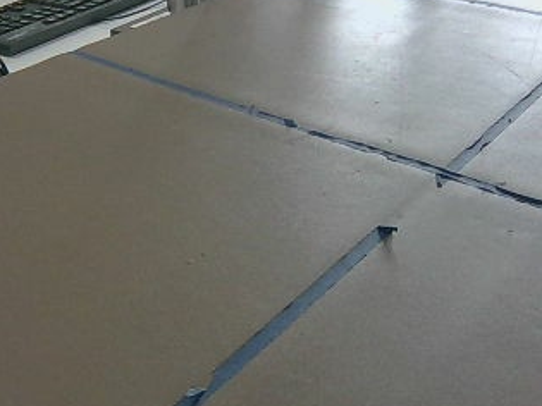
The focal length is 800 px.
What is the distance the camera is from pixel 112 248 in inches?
19.21

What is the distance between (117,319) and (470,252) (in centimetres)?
21.4

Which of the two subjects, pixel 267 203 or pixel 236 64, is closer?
pixel 267 203

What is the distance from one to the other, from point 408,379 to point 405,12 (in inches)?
23.29

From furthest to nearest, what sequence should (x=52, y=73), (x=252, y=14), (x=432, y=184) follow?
(x=252, y=14) > (x=52, y=73) > (x=432, y=184)

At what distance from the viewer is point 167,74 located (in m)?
0.731

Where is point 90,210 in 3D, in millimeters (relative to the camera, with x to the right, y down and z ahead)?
(-119, 5, 525)

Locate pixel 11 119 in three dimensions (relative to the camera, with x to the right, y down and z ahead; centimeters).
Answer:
(-21.2, -6.8, 64.6)

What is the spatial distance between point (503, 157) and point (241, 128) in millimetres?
200

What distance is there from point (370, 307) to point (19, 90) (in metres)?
0.404

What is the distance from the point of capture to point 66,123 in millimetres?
641

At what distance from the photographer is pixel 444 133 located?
63.3 cm

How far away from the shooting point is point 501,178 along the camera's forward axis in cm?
57.1

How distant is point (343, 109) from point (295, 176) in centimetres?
12.5

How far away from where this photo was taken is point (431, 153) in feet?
1.973

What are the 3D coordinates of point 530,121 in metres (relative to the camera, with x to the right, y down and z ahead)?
(0.210, -0.066, 0.654)

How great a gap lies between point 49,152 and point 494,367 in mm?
358

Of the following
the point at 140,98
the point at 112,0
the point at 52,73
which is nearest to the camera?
the point at 140,98

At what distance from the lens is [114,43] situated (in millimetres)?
800

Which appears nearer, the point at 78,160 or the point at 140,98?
the point at 78,160

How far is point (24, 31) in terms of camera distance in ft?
3.407

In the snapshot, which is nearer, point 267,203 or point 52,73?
point 267,203

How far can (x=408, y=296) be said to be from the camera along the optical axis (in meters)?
0.452
